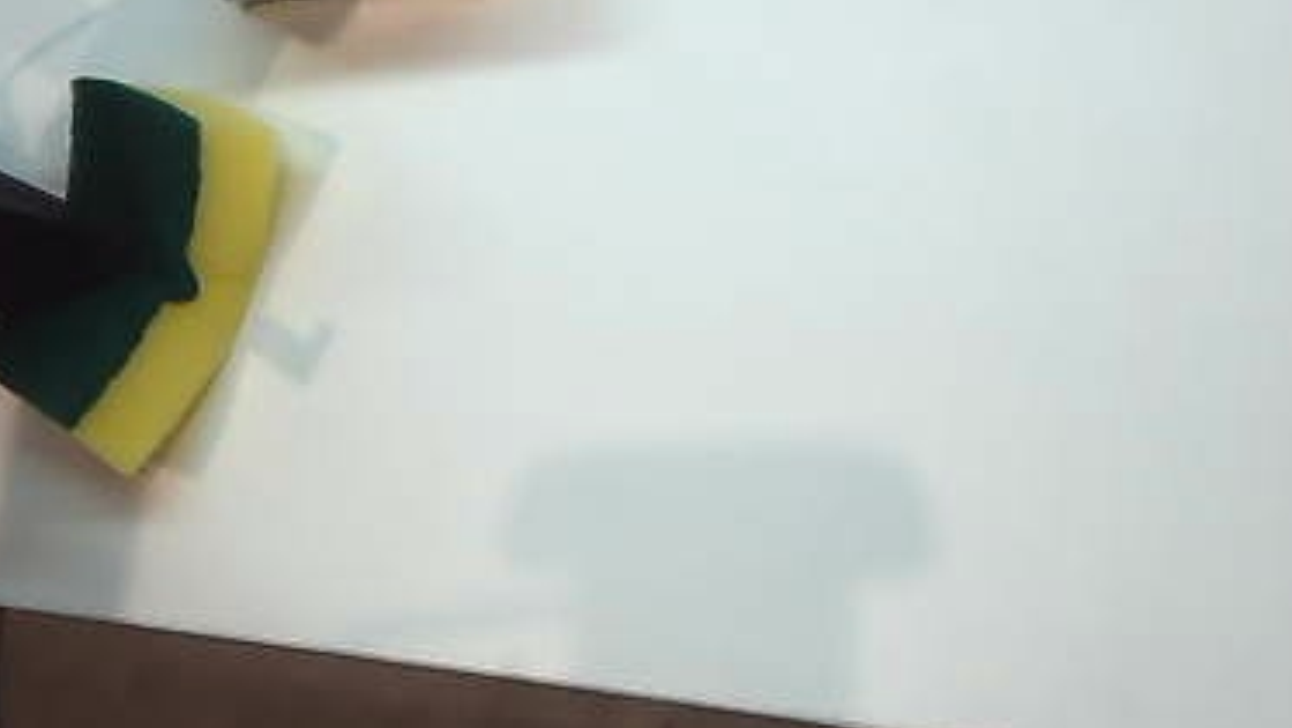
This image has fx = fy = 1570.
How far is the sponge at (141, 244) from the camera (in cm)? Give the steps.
Real span ≈ 9.9 cm
Endpoints: (68, 427), (200, 99)
Apparent span = √((200 − 68)² + (427 − 99)²) = 354 px
Depth = focal length × real span ÷ apparent span = 1570 × 9.9 ÷ 354 = 43.9 cm
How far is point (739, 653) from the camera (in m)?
0.336
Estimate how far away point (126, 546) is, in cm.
45.0
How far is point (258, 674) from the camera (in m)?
1.444
